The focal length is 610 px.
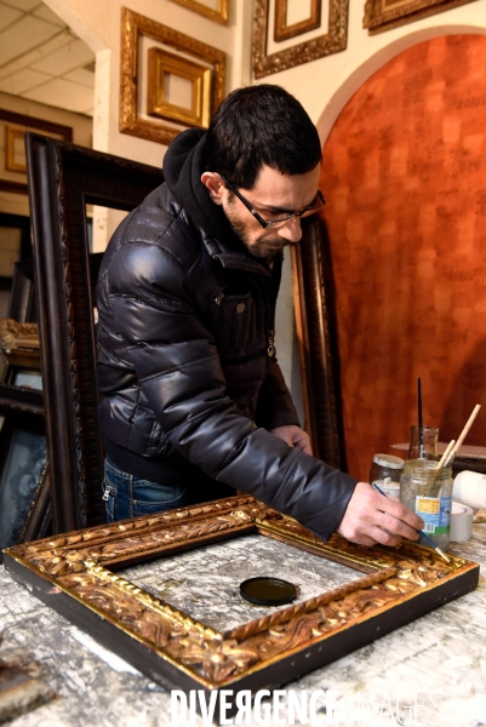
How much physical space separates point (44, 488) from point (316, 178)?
5.37 feet

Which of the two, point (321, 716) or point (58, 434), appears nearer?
point (321, 716)

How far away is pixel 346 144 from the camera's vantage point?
283cm

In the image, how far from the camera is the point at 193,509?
1273 mm

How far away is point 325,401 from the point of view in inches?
111

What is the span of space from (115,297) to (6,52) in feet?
12.3

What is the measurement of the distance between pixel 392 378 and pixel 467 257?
23.6 inches

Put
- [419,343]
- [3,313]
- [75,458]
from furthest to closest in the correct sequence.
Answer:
[3,313] → [419,343] → [75,458]

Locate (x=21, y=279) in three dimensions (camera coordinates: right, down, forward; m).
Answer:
(-1.18, -0.45, 3.25)

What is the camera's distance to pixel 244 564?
1.08 metres

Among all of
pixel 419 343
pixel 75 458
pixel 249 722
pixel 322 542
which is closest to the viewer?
pixel 249 722

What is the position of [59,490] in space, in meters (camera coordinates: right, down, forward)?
(-0.61, 0.42, 2.03)

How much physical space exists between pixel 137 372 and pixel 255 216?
16.4 inches

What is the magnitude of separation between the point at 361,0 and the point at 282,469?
2344mm

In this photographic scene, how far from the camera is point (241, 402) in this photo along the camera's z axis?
1.56 m

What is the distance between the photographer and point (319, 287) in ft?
9.38

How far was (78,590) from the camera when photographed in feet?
2.91

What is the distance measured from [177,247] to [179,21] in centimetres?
199

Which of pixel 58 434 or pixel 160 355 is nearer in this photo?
pixel 160 355

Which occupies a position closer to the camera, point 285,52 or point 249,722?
point 249,722

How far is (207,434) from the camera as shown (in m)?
1.15

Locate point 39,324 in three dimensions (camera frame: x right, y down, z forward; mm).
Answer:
(-686, -133, 2062)

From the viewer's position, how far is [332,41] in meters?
2.72
